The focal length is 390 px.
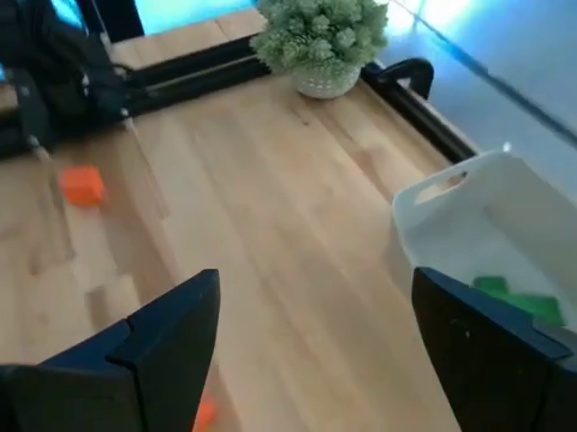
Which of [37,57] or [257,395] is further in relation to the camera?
[37,57]

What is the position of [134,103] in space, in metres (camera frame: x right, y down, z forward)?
(-0.198, -0.144, 0.497)

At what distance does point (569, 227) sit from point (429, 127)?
0.656ft

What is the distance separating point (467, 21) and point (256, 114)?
2346 millimetres

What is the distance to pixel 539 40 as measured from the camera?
2171 mm

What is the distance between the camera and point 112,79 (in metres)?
0.462

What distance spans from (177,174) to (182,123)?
0.088m

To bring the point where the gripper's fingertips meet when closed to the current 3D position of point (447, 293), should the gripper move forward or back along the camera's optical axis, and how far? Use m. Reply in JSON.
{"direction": "back", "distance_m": 0.022}

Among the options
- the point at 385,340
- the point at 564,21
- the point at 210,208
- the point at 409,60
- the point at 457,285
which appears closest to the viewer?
the point at 457,285

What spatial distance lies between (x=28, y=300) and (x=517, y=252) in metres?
0.465

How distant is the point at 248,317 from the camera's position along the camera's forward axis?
13.61 inches

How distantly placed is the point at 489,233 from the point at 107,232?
1.273 ft

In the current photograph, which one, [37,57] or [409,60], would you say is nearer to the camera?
[37,57]

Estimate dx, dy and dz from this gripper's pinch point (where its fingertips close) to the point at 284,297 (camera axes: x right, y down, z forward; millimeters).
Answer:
(-13, 55, 248)

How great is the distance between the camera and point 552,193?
12.74 inches

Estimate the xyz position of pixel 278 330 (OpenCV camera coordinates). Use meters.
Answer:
(-0.009, 0.100, 0.339)

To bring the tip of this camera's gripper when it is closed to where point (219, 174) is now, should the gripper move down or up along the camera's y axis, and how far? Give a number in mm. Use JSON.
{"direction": "up", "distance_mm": 66}

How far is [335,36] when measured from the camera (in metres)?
0.428

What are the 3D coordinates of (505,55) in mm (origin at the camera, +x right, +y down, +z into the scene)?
(1163, -862, 2091)

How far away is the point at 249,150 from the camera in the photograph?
466 millimetres

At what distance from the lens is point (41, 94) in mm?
452

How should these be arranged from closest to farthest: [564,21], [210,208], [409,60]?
1. [210,208]
2. [409,60]
3. [564,21]

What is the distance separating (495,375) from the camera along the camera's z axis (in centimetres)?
7.1

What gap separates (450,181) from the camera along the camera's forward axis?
404mm

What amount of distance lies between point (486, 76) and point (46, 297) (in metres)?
2.188

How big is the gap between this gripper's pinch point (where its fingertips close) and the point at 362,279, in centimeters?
26.8

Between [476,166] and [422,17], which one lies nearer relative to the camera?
[476,166]
